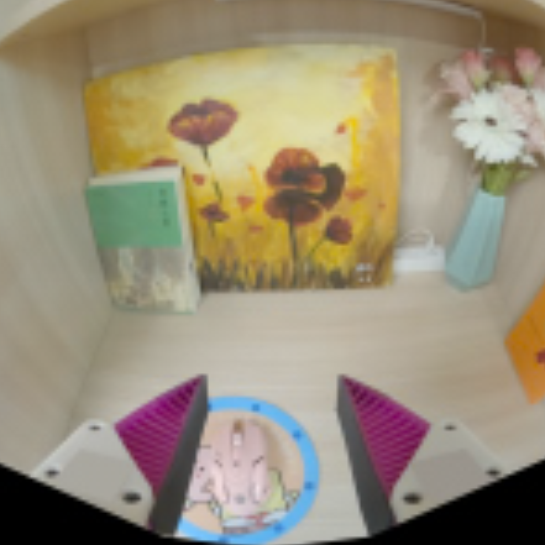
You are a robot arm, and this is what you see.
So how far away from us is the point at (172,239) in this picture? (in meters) 0.486 m
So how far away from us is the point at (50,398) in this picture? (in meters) 0.354 m
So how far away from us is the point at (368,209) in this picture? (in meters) 0.480 m
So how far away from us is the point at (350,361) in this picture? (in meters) 0.456 m
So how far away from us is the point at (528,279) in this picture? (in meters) 0.423 m
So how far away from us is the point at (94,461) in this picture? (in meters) 0.075 m
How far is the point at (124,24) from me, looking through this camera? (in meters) 0.365 m
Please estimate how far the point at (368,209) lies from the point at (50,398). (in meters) 0.558 m
